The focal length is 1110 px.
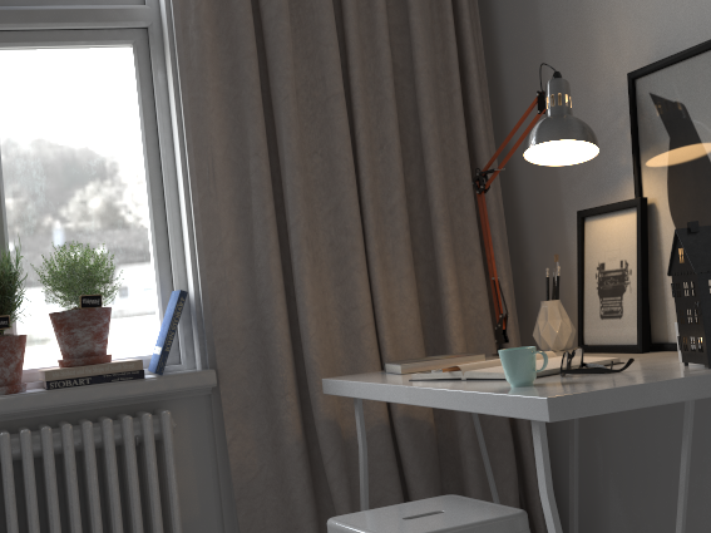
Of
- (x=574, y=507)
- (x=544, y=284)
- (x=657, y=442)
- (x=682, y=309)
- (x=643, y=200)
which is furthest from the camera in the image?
(x=544, y=284)

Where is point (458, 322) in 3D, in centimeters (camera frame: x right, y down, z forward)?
(27, 15, 292)

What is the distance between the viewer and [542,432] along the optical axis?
5.83 ft

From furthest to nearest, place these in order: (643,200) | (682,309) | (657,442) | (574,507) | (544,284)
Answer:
1. (544,284)
2. (574,507)
3. (657,442)
4. (643,200)
5. (682,309)

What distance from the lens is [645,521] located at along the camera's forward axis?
2.66 m

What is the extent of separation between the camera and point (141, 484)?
9.23ft

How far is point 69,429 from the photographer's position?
2637mm

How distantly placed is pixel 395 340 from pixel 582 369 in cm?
98

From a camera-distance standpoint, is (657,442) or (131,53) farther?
(131,53)

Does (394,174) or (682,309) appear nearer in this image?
(682,309)

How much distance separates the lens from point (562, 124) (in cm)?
239

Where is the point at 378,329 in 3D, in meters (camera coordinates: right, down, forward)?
(0.06, 0.16, 2.90)

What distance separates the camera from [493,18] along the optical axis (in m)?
3.13

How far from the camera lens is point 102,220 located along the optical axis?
2.94 meters

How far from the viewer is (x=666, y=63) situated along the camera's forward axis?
7.64 ft

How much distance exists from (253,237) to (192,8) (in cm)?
61

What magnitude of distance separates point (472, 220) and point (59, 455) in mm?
1233

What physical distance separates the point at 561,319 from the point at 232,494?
948 millimetres

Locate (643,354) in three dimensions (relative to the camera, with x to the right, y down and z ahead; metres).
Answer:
(0.61, 0.18, 2.35)

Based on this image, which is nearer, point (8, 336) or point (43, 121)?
point (8, 336)

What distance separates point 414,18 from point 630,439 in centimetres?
123

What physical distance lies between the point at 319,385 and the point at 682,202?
101cm

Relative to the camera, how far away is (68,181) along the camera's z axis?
2.92 meters
